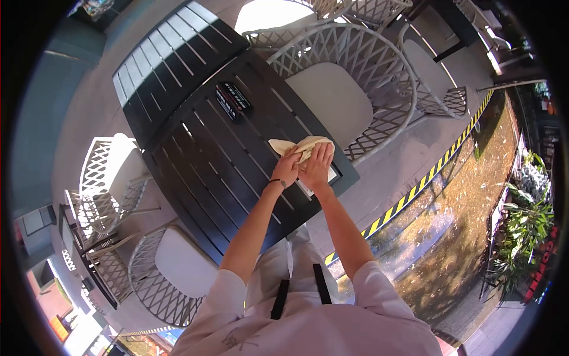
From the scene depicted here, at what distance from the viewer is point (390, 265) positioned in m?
1.579

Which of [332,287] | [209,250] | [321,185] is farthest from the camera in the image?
[209,250]

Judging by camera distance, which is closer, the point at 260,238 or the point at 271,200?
the point at 260,238

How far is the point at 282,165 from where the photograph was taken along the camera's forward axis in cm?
50.5

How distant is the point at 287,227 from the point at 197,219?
1.171 feet

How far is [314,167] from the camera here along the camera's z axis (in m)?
0.544

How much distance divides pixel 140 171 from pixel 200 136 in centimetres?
80.4

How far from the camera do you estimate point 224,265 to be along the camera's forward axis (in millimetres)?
322

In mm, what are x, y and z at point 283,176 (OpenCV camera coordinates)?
(-14, -16, 490)

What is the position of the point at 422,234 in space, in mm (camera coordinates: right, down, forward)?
(1465, 559, 1539)

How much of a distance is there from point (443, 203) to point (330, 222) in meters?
1.979

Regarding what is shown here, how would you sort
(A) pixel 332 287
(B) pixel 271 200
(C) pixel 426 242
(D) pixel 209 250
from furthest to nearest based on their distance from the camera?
(C) pixel 426 242, (D) pixel 209 250, (A) pixel 332 287, (B) pixel 271 200

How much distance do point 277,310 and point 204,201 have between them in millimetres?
456

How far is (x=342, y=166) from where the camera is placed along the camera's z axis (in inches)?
24.23

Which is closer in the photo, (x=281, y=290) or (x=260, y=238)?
(x=260, y=238)

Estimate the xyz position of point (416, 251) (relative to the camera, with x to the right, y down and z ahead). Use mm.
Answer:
(1438, 775, 1565)

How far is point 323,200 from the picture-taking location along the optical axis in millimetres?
483

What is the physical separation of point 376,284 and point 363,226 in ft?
4.001

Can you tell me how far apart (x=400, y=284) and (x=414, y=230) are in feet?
2.288

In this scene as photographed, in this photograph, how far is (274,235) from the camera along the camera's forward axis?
64.4 cm

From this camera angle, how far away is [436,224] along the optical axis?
153.4cm

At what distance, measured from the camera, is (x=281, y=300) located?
48.3 centimetres

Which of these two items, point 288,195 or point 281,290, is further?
point 288,195
